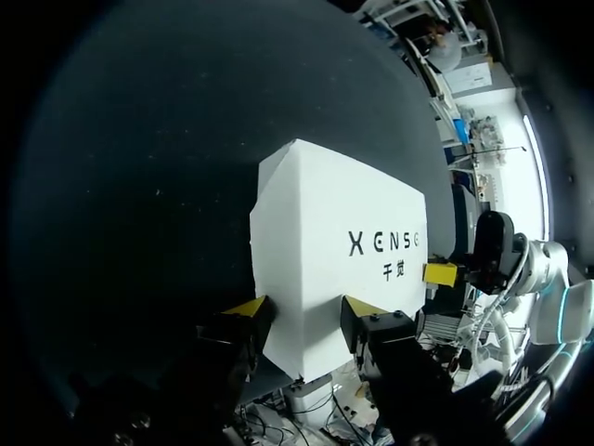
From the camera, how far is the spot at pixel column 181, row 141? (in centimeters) Approx. 9.6cm
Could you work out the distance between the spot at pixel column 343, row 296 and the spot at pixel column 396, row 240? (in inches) Approx. 3.3in
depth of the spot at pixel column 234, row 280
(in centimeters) Approx. 11.6cm
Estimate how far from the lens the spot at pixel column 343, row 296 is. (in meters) Approx. 0.110m
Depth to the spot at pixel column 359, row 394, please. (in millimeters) Approx. 1343mm
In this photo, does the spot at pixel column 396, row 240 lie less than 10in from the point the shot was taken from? Yes
